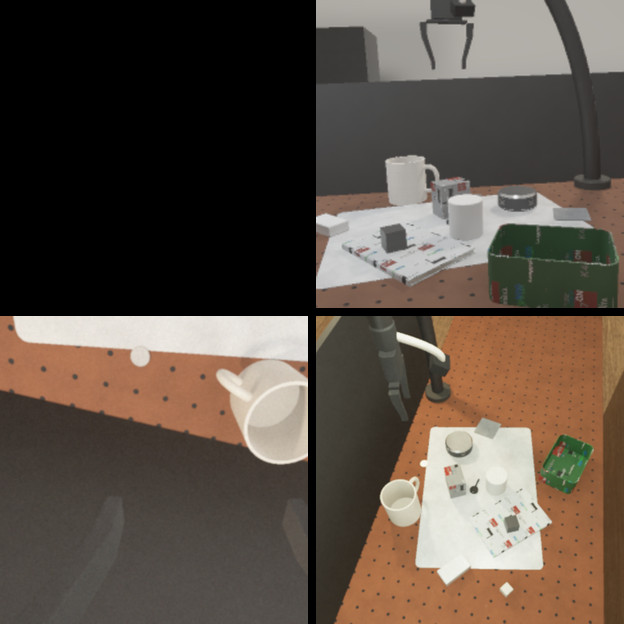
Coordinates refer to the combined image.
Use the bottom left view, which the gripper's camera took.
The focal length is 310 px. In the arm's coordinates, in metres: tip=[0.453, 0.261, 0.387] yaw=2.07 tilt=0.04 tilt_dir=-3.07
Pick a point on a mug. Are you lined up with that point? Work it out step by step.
Mug: at (280, 412)
Where the gripper would land: (184, 356)
Gap right in the picture ~ 0.128 m
Gap up in the picture ~ -0.072 m
Picture right, in the arm's axes = (cos(yaw), sin(yaw)) = (cos(2.07), sin(2.07)) = (-0.479, 0.878)
Picture up, in the arm's axes = (-sin(yaw), cos(yaw)) = (-0.878, -0.479)
Move = gap right * picture right + gap up * picture up = 0.128 * (-0.479, 0.878) + (-0.072) * (-0.878, -0.479) = (0.002, 0.147) m
New position = tip + move = (0.453, 0.261) + (0.002, 0.147) = (0.455, 0.408) m
Distance to move = sqrt(0.002**2 + 0.147**2) = 0.147 m
Lined up (within 0.02 m)? 0.147 >= 0.02, so no
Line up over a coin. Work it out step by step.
Coin: at (139, 356)
Where the gripper would land: (184, 356)
Gap right in the picture ~ -0.054 m
Gap up in the picture ~ 0.000 m
Picture right, in the arm's axes = (cos(yaw), sin(yaw)) = (cos(2.07), sin(2.07)) = (-0.479, 0.878)
Picture up, in the arm's axes = (-sin(yaw), cos(yaw)) = (-0.878, -0.479)
Move = gap right * picture right + gap up * picture up = -0.054 * (-0.479, 0.878) + 0.000 * (-0.878, -0.479) = (0.026, -0.047) m
New position = tip + move = (0.453, 0.261) + (0.026, -0.047) = (0.479, 0.214) m
Distance to move = sqrt(0.026**2 + (-0.047)**2) = 0.054 m
Already lined up (within 0.02 m)? 0.054 >= 0.02, so no
